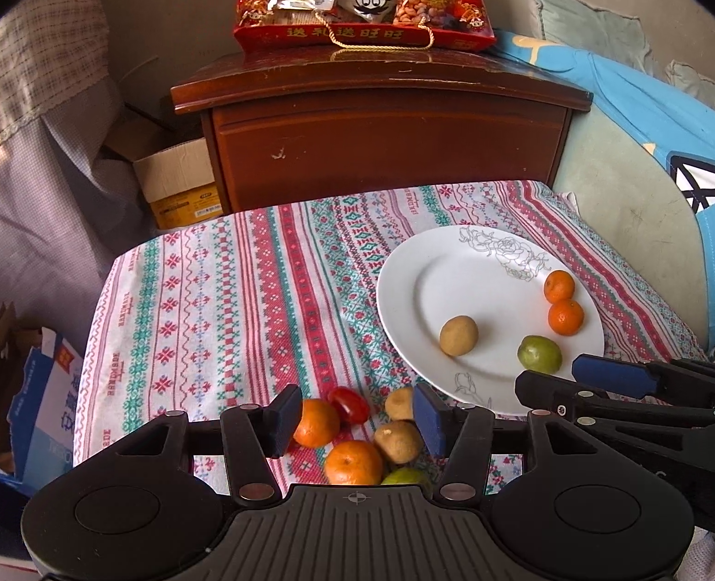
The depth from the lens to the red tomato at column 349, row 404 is 8.2 inches.
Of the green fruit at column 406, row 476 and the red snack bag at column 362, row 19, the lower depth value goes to the green fruit.
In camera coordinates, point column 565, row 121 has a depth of 14.5 inches.
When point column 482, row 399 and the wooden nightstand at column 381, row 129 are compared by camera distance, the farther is the wooden nightstand at column 381, row 129.
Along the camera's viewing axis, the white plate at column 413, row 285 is 11.4 inches out.
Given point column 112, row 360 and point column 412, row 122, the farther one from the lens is point column 412, row 122.
